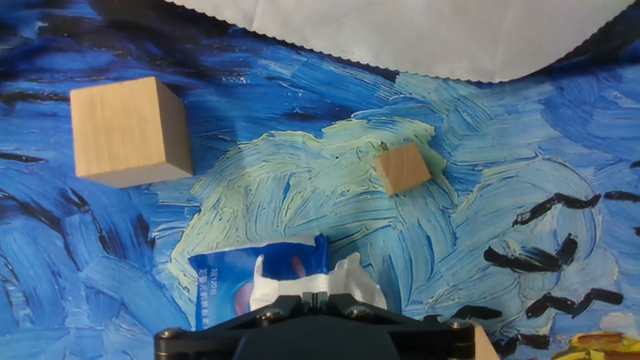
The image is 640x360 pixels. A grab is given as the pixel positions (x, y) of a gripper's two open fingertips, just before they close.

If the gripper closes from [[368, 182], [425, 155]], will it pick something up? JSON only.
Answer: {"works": true}

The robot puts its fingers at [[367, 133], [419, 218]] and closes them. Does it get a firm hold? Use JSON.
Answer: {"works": true}

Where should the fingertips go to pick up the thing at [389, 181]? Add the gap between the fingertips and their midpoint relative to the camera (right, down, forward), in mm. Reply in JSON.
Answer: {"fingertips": [[366, 185], [430, 159]], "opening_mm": 52, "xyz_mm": [56, -3, 337]}

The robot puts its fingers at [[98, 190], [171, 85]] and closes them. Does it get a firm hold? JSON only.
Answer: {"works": true}

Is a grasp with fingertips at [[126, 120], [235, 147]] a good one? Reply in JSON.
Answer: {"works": false, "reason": "finger_hits_object"}

